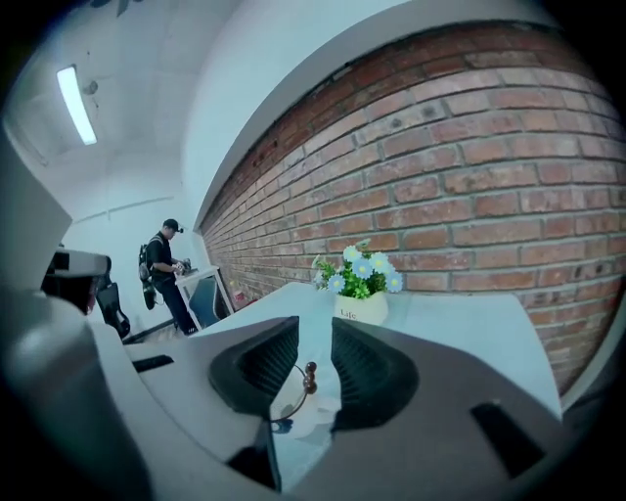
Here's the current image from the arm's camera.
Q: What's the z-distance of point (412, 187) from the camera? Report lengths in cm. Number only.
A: 29.7
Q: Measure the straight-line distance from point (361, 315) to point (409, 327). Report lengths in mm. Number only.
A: 109
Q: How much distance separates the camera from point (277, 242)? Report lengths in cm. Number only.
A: 70.8
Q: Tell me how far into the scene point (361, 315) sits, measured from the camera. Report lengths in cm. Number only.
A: 28.5
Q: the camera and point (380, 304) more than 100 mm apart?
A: Yes
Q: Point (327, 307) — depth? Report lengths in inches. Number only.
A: 16.6
